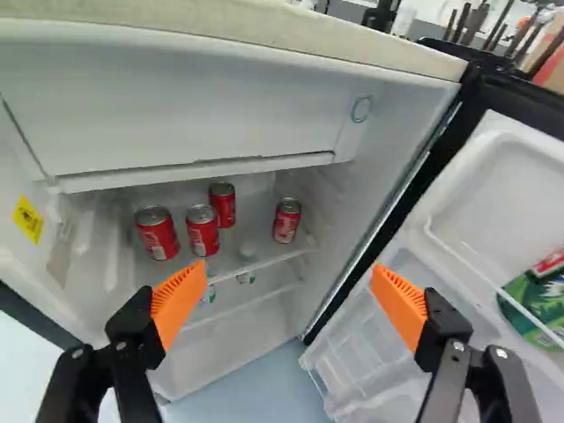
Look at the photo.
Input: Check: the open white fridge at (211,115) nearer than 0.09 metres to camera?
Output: nope
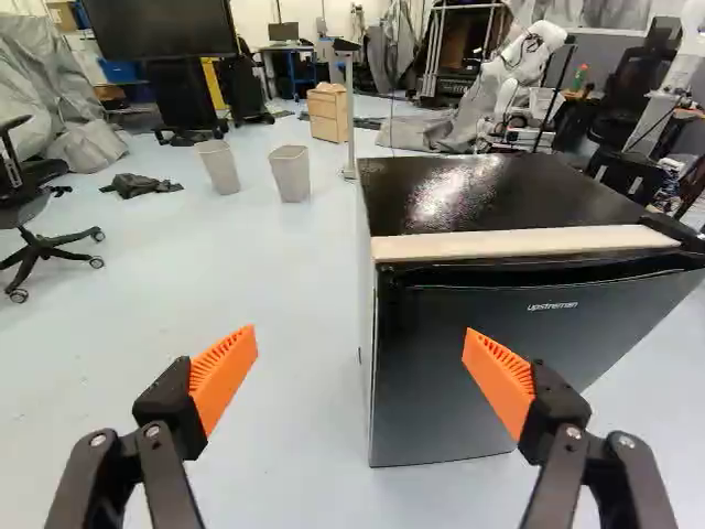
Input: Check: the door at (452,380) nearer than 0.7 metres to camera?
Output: yep
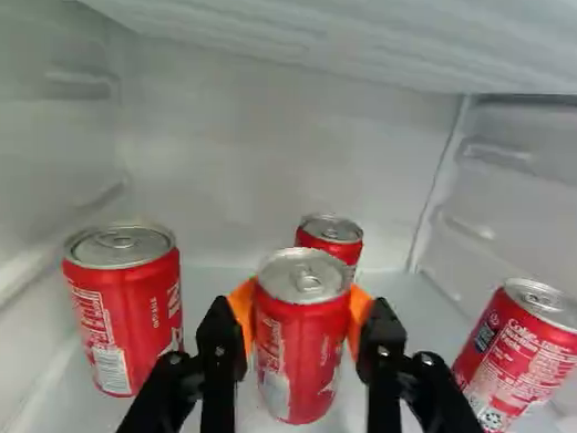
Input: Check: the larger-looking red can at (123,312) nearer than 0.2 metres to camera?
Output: yep
